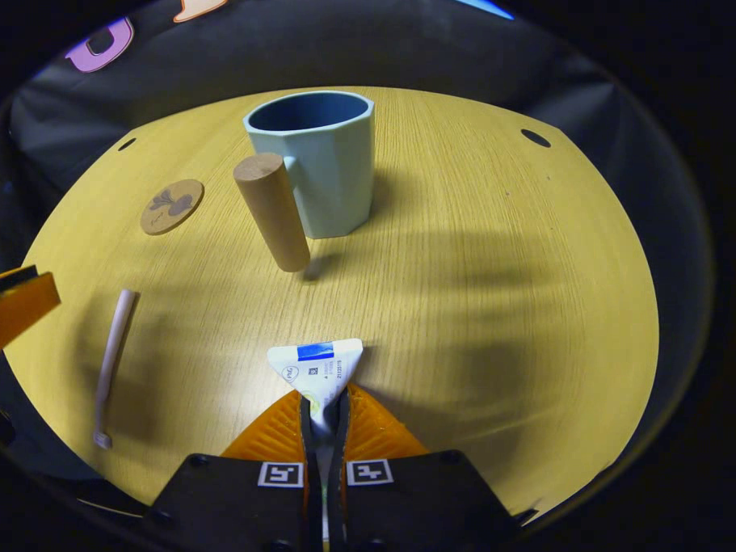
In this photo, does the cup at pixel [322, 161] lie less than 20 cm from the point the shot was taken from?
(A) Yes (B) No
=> A
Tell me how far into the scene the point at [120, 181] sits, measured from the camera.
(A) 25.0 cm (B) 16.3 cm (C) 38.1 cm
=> A
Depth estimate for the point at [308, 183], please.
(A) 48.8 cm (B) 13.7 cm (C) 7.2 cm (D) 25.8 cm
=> B
